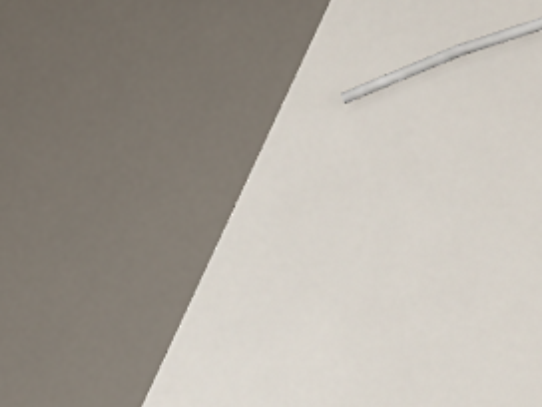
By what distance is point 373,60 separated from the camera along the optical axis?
45.6 centimetres

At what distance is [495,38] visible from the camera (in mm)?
417

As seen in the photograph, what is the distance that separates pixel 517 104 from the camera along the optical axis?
398mm

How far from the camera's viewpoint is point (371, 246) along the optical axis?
0.398 m

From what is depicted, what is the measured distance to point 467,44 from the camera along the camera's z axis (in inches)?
16.63

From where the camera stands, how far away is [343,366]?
375mm

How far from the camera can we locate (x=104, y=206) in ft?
5.587

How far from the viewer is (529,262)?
0.355m
